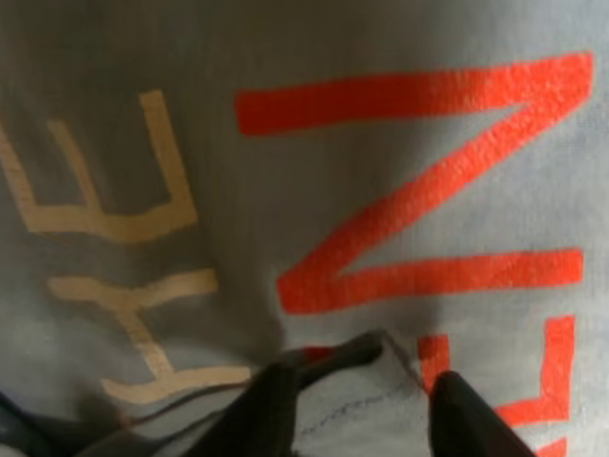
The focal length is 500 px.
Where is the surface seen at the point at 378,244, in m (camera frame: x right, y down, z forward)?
(0.013, 0.003, 0.089)

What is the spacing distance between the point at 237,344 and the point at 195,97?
0.050m

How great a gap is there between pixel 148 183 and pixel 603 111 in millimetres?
76

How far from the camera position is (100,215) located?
0.091 meters

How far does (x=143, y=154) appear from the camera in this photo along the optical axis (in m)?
0.084

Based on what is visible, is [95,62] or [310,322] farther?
[310,322]

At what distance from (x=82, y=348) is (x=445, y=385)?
0.236 feet

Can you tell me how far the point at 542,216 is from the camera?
84 millimetres

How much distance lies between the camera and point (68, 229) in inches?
3.65

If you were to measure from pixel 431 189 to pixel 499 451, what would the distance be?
0.041 metres

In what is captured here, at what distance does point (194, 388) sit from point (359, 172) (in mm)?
60

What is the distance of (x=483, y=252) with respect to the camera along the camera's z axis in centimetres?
8.9

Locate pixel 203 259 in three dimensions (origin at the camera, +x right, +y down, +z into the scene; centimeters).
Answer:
(-1.8, 0.6, 9.3)

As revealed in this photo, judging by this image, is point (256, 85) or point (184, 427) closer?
point (256, 85)

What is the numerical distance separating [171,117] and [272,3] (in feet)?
0.078

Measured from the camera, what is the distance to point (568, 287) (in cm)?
9.1

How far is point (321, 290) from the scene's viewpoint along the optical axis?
0.095 m

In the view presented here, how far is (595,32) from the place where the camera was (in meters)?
0.069

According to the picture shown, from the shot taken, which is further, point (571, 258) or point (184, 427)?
point (184, 427)

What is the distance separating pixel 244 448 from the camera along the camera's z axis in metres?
0.065

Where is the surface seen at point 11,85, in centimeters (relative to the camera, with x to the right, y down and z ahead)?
(-4.4, -2.2, 8.0)
